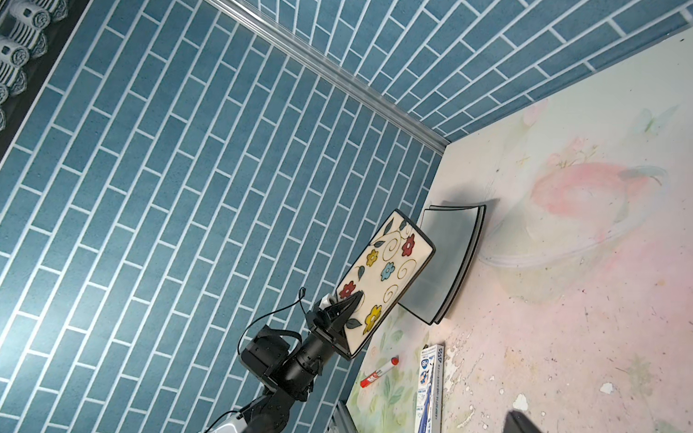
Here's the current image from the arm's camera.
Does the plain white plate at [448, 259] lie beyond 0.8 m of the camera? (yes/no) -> No.
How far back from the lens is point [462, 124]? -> Roughly 0.794 m.
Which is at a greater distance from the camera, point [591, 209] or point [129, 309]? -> Point [129, 309].
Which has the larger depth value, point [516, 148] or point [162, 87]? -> Point [162, 87].
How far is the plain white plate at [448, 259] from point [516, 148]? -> Roughly 0.231 m.
